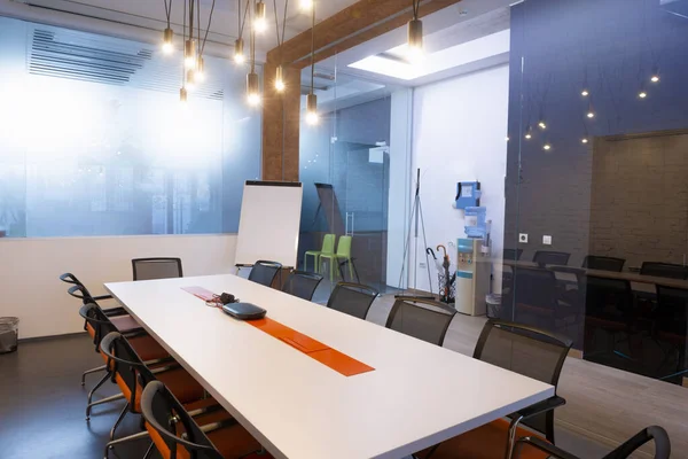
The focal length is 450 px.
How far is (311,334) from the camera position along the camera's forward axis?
269 centimetres

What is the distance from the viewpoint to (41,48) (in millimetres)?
5031

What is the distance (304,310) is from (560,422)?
6.83 ft

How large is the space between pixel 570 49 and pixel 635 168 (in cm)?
127

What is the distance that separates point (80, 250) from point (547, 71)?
17.6 feet

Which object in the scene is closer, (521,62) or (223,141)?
(521,62)

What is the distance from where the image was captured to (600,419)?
10.9 ft

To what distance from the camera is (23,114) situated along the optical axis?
4.95m

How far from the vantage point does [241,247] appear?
6.12 m

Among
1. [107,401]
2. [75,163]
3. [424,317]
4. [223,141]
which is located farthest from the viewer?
[223,141]

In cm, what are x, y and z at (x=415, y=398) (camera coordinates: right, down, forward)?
(29, 68, 182)

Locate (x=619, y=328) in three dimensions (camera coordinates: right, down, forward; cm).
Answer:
(215, 77, 351)

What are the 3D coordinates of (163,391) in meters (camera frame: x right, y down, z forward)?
(-0.67, 0.60, 1.67)

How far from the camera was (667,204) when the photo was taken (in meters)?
3.07

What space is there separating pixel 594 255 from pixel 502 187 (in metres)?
2.77

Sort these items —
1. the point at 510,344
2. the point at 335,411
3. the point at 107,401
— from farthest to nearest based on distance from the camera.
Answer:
the point at 107,401 > the point at 510,344 > the point at 335,411

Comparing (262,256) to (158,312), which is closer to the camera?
(158,312)

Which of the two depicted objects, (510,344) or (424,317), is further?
(424,317)

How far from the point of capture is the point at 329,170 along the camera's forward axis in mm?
6734

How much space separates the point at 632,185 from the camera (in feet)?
10.8

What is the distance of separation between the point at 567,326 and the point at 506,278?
2.72 feet

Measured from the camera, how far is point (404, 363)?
7.33 feet

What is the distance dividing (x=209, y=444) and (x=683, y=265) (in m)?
3.12
